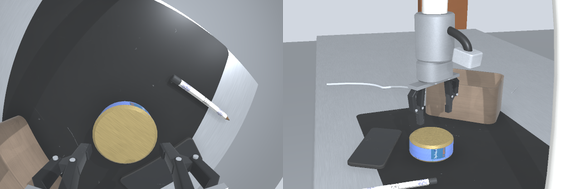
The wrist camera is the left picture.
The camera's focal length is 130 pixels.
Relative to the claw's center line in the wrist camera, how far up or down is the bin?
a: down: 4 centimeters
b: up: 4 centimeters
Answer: a
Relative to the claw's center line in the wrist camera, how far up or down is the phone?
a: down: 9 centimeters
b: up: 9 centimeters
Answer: a
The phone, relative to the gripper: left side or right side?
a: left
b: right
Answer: b
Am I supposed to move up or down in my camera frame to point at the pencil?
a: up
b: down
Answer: a
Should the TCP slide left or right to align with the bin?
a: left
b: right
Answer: a
